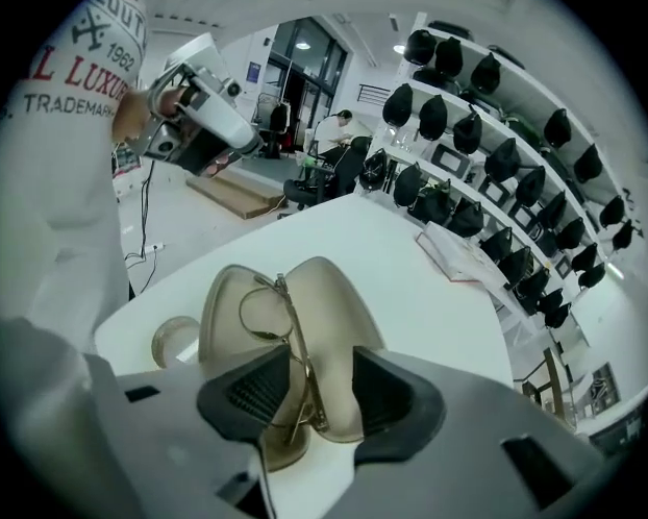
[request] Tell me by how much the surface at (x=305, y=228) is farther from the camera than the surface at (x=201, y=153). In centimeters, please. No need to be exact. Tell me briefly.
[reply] It's 19 centimeters deeper.
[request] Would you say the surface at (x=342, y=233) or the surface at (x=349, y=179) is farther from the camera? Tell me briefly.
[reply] The surface at (x=349, y=179) is further away.
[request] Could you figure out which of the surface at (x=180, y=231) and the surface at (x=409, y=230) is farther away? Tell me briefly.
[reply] The surface at (x=180, y=231) is the farther one.
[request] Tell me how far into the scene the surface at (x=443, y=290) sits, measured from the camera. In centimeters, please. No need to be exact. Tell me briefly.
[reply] Its depth is about 29 centimeters.
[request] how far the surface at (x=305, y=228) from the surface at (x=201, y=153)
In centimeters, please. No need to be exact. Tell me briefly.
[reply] Somewhere around 22 centimeters.
